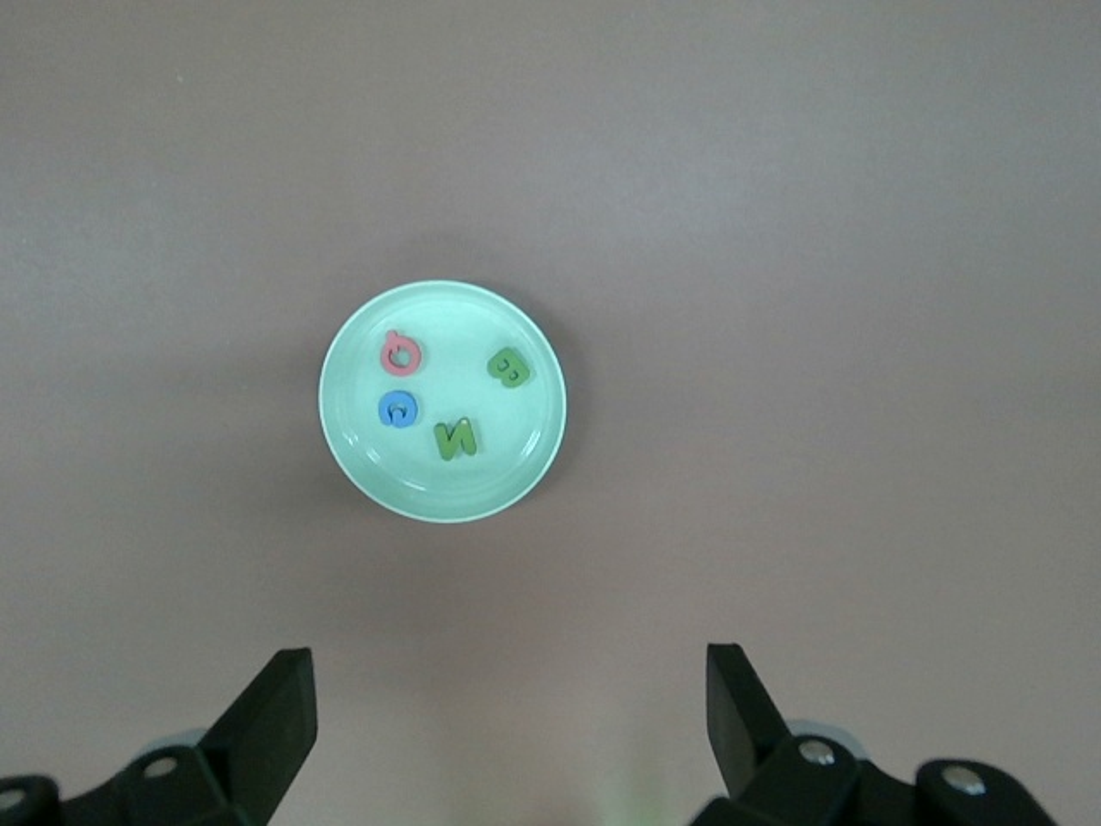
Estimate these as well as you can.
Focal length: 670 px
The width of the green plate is 7.8 inches.
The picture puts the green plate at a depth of 21.8 inches.
